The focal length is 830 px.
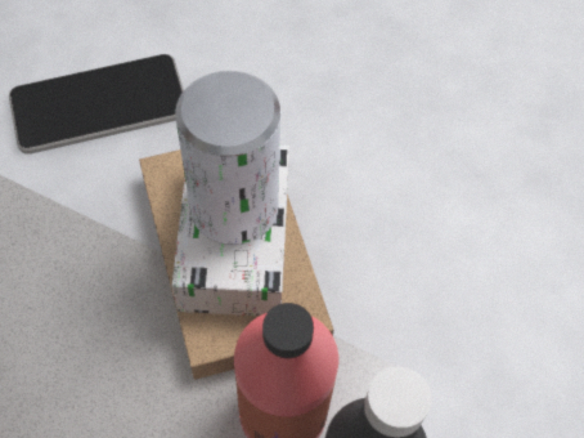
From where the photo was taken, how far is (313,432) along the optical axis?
1.882 ft

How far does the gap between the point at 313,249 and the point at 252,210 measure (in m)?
0.139

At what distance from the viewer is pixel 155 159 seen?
69.8 centimetres

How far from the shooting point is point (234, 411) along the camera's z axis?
62.0 centimetres

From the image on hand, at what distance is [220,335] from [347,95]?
277 millimetres

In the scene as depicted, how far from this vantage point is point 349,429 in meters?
0.444

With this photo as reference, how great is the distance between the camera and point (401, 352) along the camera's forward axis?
0.651 m

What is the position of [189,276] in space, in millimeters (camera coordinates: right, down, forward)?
(-74, 41, 592)

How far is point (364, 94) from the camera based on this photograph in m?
0.778

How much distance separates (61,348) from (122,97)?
246 mm

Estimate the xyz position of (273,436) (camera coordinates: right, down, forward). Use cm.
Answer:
(-1.3, 14.9, 56.0)

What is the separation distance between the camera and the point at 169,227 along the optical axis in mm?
665

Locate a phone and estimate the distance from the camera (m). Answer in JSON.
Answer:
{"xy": [95, 103], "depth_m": 0.755}

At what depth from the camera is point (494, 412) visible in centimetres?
62.9

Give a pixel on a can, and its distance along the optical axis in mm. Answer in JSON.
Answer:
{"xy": [230, 155], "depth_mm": 503}
